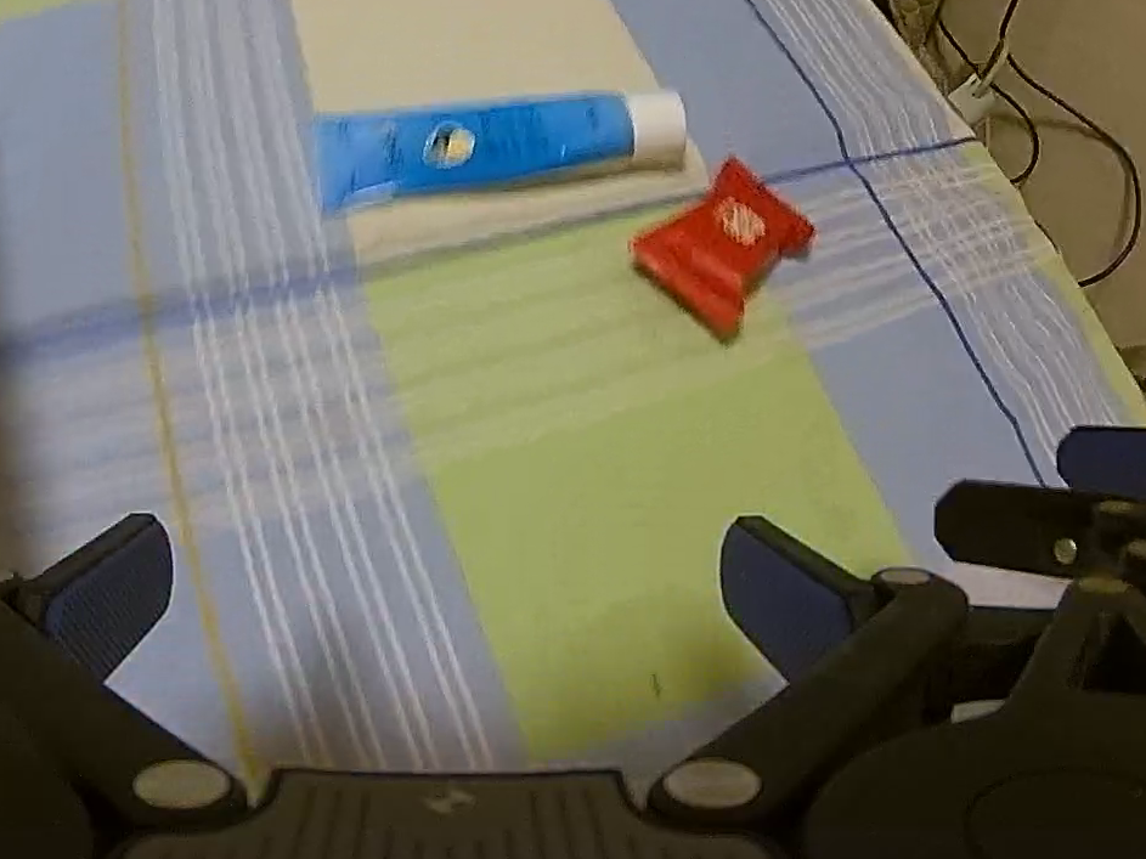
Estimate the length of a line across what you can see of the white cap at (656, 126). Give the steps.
Real span ≈ 2.9 cm
Endpoints: (653, 91), (660, 166)
Span in pixels = √((660 - 653)² + (166 - 91)²) = 75 px
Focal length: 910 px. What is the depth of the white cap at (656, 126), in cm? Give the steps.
Depth = focal length × real span / span in pixels = 910 × 2.9 / 75 = 35.2 cm
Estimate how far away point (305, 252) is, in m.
0.318
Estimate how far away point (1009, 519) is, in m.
0.171
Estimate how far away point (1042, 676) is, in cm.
6.5
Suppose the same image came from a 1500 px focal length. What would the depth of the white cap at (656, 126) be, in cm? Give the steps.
Depth = focal length × real span / span in pixels = 1500 × 2.9 / 75 = 58.0 cm
